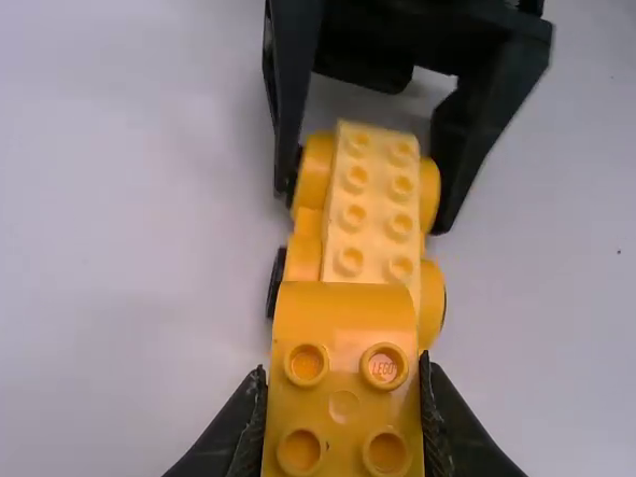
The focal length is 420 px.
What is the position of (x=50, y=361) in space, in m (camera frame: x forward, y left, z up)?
(0.139, 0.089, -0.041)

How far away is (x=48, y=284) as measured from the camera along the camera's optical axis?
15.1 centimetres

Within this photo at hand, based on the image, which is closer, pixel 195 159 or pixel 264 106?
pixel 195 159

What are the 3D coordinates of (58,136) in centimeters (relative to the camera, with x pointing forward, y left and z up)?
(18.0, 11.1, 4.4)

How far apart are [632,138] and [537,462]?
21.2 cm

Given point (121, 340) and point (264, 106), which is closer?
point (121, 340)

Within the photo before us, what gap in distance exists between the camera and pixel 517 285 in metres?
0.189

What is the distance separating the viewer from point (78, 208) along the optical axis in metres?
0.166

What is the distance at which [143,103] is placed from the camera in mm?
197

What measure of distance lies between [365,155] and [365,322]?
75mm

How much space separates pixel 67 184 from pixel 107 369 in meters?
0.078

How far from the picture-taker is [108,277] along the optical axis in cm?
15.6

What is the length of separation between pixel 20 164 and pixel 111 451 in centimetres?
11.9

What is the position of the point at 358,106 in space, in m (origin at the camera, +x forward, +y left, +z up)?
(0.223, -0.022, 0.070)

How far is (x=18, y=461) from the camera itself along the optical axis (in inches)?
4.92

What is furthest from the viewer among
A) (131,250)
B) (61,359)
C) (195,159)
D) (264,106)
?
(264,106)

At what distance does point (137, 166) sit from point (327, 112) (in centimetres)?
9.6

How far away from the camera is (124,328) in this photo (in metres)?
0.148

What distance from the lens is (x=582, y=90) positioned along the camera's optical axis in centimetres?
27.0

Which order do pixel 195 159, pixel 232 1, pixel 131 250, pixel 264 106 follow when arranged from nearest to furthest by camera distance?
1. pixel 131 250
2. pixel 195 159
3. pixel 264 106
4. pixel 232 1

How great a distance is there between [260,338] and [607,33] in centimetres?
34.2

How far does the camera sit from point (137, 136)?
7.40 inches
